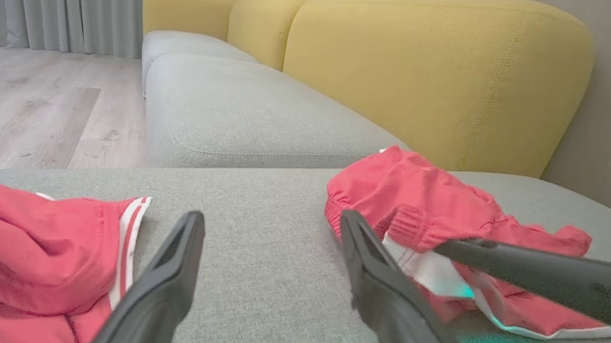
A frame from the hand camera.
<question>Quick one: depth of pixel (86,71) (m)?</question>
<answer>2.369m.</answer>
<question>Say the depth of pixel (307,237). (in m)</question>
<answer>0.296m.</answer>
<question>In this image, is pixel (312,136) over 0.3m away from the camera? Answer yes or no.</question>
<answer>Yes.</answer>
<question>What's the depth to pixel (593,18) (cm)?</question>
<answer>82.0cm.</answer>
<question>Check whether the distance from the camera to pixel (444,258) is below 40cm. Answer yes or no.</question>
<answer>Yes.</answer>
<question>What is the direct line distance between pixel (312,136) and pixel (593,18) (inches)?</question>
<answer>27.5in.</answer>
